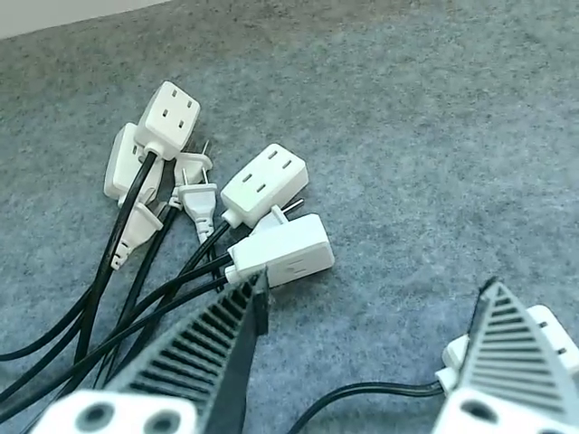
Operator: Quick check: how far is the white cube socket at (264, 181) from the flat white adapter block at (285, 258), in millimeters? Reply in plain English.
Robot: The 3D distance between the white cube socket at (264, 181) and the flat white adapter block at (285, 258) comes to 60 mm.
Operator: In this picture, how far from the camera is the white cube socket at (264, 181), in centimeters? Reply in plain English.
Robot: The white cube socket at (264, 181) lies at roughly 25.1 cm from the camera.
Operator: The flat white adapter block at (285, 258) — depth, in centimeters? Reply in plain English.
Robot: Relative to the camera, the flat white adapter block at (285, 258) sits at a depth of 21.2 cm.
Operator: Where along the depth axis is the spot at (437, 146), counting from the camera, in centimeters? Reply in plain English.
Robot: Measured from the camera, the spot at (437, 146) is 29.0 cm away.
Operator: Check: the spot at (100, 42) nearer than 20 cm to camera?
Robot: No.
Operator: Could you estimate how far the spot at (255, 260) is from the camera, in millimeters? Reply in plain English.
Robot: The camera is separated from the spot at (255, 260) by 214 mm.
